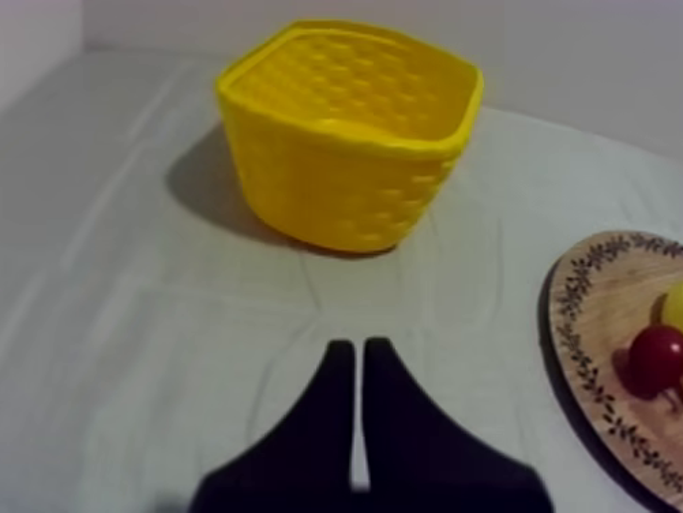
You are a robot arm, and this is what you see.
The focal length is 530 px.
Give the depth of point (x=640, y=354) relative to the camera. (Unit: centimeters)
34.1cm
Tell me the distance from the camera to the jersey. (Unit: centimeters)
not found
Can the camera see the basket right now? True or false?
true
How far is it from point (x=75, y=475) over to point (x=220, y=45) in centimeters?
57.2cm
